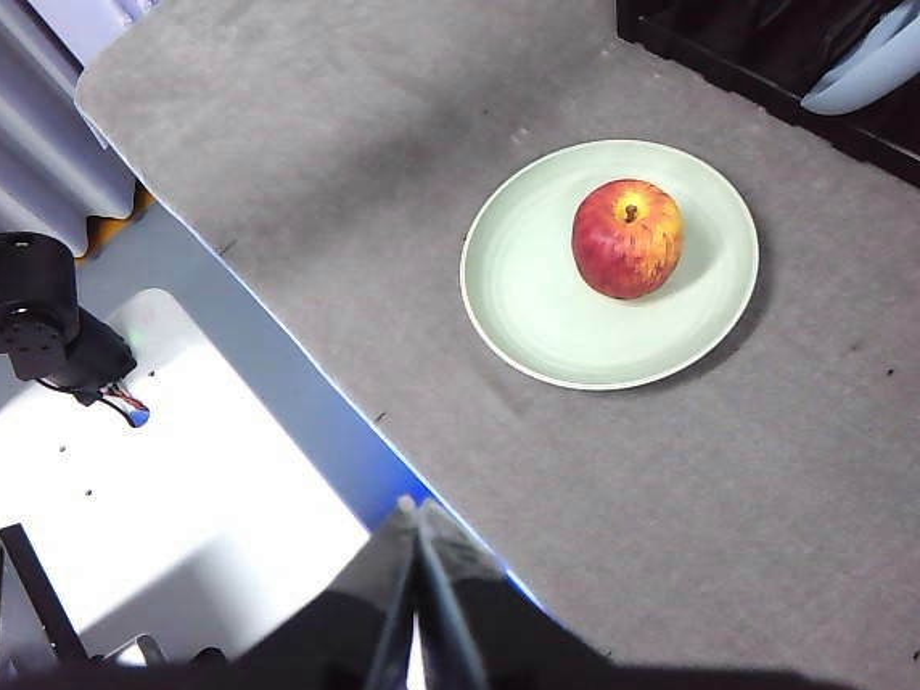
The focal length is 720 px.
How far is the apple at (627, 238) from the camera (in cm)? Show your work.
Actual size ≈ 7.7 cm
Edge pixels: (627, 179), (627, 298)
Size in the image = 298 - 179 = 119 px
Distance from the camera = focal length * actual size / size in the image = 720 * 7.7 / 119 = 46.6 cm
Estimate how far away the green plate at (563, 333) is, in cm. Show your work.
Actual size ≈ 19.8 cm
Edge pixels: (462, 264), (756, 264)
Size in the image = 756 - 462 = 294 px
Distance from the camera = focal length * actual size / size in the image = 720 * 19.8 / 294 = 48.5 cm
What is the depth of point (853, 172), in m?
0.505
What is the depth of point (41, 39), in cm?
137.7
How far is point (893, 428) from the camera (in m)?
0.436
